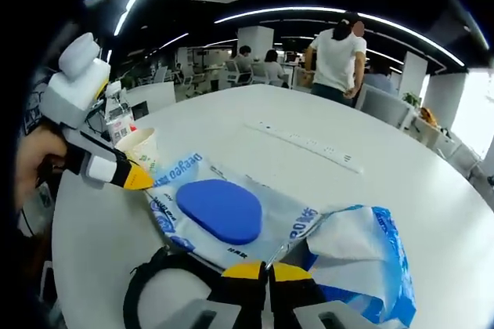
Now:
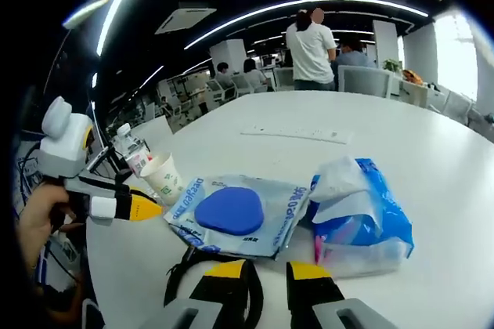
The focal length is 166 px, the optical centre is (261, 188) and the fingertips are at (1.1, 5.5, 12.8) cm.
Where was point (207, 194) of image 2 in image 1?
[200, 177]
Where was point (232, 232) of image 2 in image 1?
[216, 234]
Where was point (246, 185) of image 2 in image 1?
[248, 187]
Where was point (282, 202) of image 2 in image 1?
[286, 221]
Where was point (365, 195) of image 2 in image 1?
[379, 267]
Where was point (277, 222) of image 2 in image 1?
[275, 244]
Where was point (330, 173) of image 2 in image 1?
[343, 225]
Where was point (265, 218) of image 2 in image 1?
[261, 232]
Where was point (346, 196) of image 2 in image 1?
[356, 261]
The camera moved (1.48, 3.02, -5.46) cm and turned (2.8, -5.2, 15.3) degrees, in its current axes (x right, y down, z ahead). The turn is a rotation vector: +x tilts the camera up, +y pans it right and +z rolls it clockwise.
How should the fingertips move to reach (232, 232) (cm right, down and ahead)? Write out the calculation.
In image 1: (216, 234)
Lens distortion: too large to triangulate
Depth ~ 20.0 cm
Right of the camera ~ -3.7 cm
Down from the camera ~ 5.5 cm
From the fingertips = (right, down, depth) - fingertips = (-3.7, 5.5, 20.0) - (1.1, 5.5, 12.8) = (-4.8, 0.0, 7.2) cm
If I closed now, would that point be between the fingertips? no
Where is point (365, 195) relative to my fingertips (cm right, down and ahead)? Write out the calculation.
In image 1: (379, 267)
Lens distortion: too large to triangulate
Depth ~ 13.3 cm
Right of the camera ~ 9.7 cm
Down from the camera ~ 0.7 cm
From the fingertips = (right, down, depth) - fingertips = (9.7, 0.7, 13.3) - (1.1, 5.5, 12.8) = (8.6, -4.8, 0.5) cm
If I closed now, would that point be between the fingertips? no
